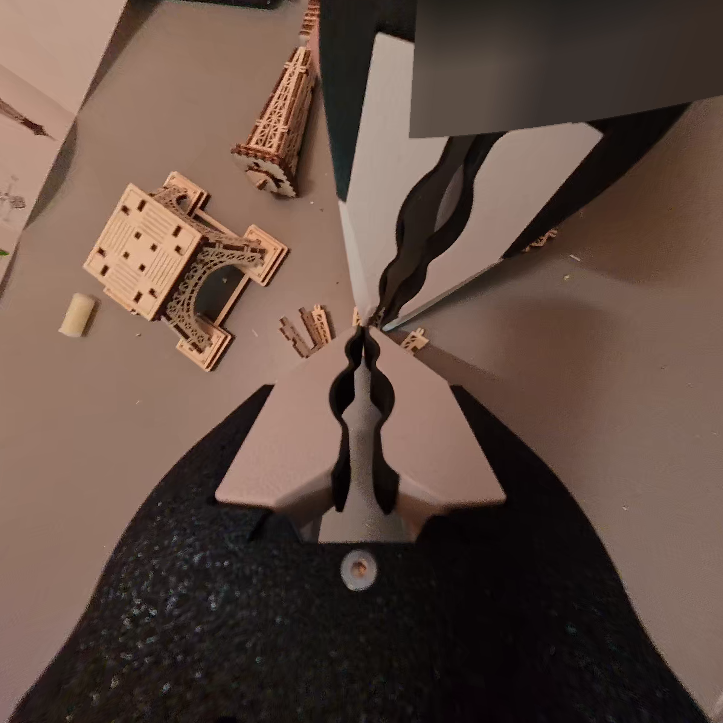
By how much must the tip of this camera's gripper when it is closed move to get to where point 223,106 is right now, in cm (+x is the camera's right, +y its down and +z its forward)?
(-7.9, -13.1, 2.0)

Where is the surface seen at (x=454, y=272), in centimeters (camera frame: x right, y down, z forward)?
(3.6, -3.4, 11.6)

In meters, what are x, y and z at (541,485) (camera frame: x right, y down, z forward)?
(0.040, 0.028, 0.068)

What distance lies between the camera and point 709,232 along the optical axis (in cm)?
13.8

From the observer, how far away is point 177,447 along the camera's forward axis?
0.595 feet

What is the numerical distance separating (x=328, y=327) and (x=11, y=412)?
0.220 metres

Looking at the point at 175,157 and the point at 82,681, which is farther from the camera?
the point at 175,157

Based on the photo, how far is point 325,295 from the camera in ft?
0.546

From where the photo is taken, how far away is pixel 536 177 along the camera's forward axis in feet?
0.290

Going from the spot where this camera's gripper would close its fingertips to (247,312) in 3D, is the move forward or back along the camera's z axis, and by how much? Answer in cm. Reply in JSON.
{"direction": "forward", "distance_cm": 2.1}

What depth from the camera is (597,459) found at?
0.482 feet

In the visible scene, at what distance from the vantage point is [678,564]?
0.142 metres

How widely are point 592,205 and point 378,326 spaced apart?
117mm

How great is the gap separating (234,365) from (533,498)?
158 mm

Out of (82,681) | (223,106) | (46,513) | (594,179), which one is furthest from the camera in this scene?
(46,513)

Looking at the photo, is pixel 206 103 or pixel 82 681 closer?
pixel 82 681

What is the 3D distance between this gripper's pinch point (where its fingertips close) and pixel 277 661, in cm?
12.5

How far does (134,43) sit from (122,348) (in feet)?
0.596

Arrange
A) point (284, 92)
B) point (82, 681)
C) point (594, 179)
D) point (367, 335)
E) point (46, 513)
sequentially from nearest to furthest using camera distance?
1. point (82, 681)
2. point (594, 179)
3. point (367, 335)
4. point (284, 92)
5. point (46, 513)

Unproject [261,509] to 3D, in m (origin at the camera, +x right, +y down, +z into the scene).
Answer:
(-0.021, 0.031, 0.063)

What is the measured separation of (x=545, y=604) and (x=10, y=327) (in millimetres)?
303

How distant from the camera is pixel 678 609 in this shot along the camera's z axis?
0.143 metres

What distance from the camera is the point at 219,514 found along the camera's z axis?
0.203ft

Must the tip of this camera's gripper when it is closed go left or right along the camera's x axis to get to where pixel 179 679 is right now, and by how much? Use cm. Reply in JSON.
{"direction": "left", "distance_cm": 2.4}

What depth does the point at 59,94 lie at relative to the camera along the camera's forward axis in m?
0.178

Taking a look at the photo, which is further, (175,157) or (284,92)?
(175,157)

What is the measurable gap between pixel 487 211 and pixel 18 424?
11.67 inches
